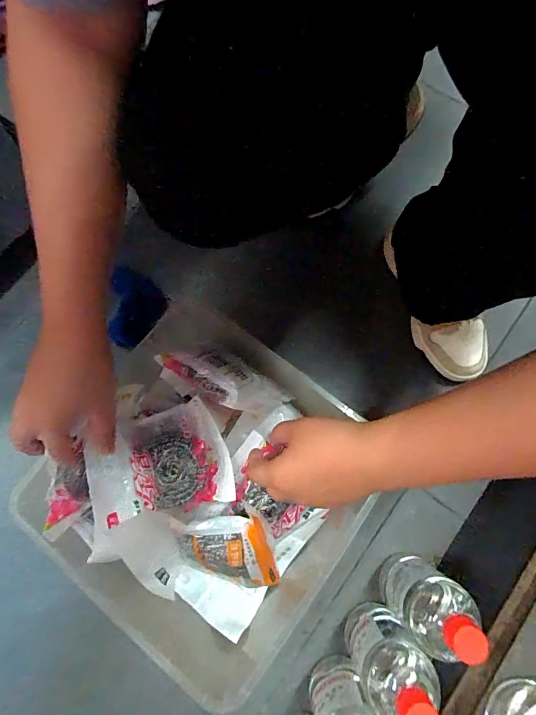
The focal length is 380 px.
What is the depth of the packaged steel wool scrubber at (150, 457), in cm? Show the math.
Edge pixels: (88, 489), (227, 449)
Real size ≈ 15.6 cm
Size in the image = √((227 − 88)² + (489 − 449)²) = 145 px
Depth = focal length × real size ÷ size in the image = 380 × 15.6 ÷ 145 = 40.9 cm
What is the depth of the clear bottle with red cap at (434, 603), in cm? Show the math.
Edge pixels: (391, 556), (481, 664)
Real size ≈ 14.9 cm
Size in the image = √((481 − 391)² + (664 − 556)²) = 141 px
Depth = focal length × real size ÷ size in the image = 380 × 14.9 ÷ 141 = 40.2 cm
